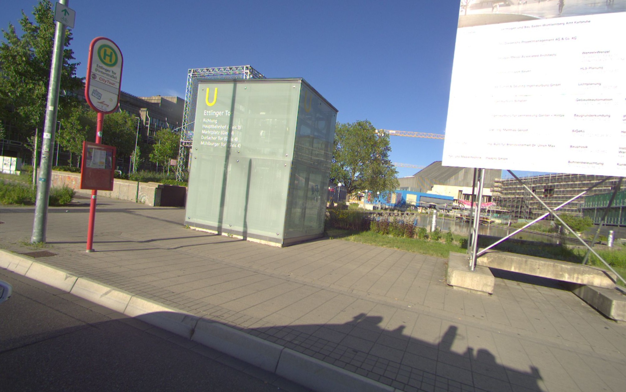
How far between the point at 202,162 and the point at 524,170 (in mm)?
7924

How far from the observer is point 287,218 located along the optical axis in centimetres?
829

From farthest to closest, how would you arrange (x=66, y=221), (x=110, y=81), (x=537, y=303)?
(x=66, y=221) → (x=537, y=303) → (x=110, y=81)

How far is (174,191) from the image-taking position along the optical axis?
1541 centimetres

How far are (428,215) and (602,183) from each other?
222 ft

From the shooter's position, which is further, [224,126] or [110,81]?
[224,126]

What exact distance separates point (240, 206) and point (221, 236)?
0.97m

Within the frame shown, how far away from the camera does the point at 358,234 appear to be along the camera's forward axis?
12.7 meters

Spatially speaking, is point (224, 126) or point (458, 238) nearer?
point (224, 126)

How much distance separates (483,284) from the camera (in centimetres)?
597

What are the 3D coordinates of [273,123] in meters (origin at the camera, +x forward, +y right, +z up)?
(8.47, -1.09, 2.06)

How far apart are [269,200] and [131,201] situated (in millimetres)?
9704

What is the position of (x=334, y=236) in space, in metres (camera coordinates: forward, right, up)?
(11.33, 0.69, -1.07)

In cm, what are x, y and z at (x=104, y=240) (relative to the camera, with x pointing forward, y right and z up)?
(674, -440, -72)

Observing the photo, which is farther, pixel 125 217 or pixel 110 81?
pixel 125 217

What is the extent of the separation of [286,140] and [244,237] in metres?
2.75

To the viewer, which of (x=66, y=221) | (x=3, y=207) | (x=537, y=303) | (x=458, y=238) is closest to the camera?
(x=537, y=303)

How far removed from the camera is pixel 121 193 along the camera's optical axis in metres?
15.2

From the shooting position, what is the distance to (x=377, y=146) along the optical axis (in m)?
78.7

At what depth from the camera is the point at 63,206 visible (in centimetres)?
1109

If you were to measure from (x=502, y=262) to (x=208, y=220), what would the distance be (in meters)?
7.44

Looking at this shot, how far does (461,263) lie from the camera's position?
7.02 m

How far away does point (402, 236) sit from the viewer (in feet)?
41.7
